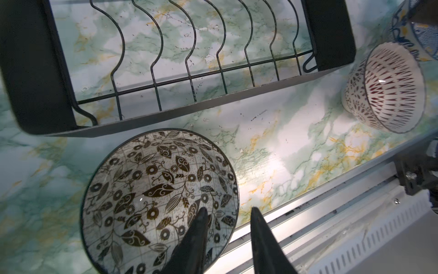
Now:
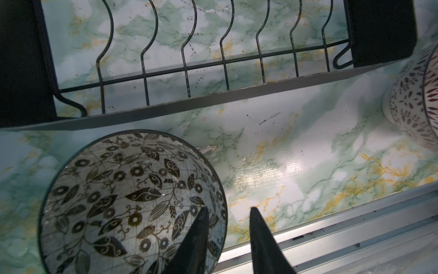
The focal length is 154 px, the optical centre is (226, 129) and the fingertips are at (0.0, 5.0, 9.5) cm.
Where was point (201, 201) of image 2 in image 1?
[211, 188]
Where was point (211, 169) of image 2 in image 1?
[223, 155]
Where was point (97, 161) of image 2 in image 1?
[124, 160]
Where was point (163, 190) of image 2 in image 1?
[175, 184]
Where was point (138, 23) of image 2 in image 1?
[141, 40]
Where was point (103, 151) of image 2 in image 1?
[131, 150]
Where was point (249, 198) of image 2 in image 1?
[248, 183]
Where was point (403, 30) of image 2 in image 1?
[346, 42]
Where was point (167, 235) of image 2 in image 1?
[183, 223]
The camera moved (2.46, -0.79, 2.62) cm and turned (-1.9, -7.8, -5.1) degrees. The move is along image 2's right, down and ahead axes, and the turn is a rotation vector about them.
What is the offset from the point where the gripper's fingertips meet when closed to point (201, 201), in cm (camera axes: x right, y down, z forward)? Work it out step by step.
Match in image 1: (211, 188)
Lens distortion: small
Without the rotation = (211, 188) rotated by (1.9, 7.8, 5.1) degrees = (227, 181)
Parallax in x = 227 - 201 = 26 px
Pixels from centre = 227 - 226 = 1 px
Depth = (focal length * move right - pixels from centre * move ahead) / parallax = (154 * 2.46 - 1 * 2.62) / 26 = (378.84 - 2.62) / 26 = 376.22 / 26 = 14.5 cm
Right of the camera ≈ -2.3 cm
Down from the camera ≈ 6.4 cm
From the fingertips = (right, down, depth) - fingertips = (-2.3, 6.4, 14.5) - (0.0, 5.0, 9.5) = (-2.3, 1.4, 5.0) cm
Would closing now pinch that exact spot? no
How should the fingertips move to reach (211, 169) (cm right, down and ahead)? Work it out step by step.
Match in image 1: (223, 155)
Lens distortion: small
Without the rotation = (223, 155) rotated by (1.9, 7.8, 5.1) degrees = (242, 150)
Parallax in x = 242 - 211 = 31 px
Pixels from centre = 242 - 226 = 16 px
Depth = (focal length * move right - pixels from centre * move ahead) / parallax = (154 * 2.46 - 16 * 2.62) / 31 = (378.84 - 41.92) / 31 = 336.92 / 31 = 10.9 cm
Right of the camera ≈ -1.0 cm
Down from the camera ≈ 2.6 cm
From the fingertips = (right, down, depth) - fingertips = (-1.0, 2.6, 10.9) - (0.0, 5.0, 9.5) = (-1.0, -2.4, 1.4) cm
Would closing now pinch that exact spot? no
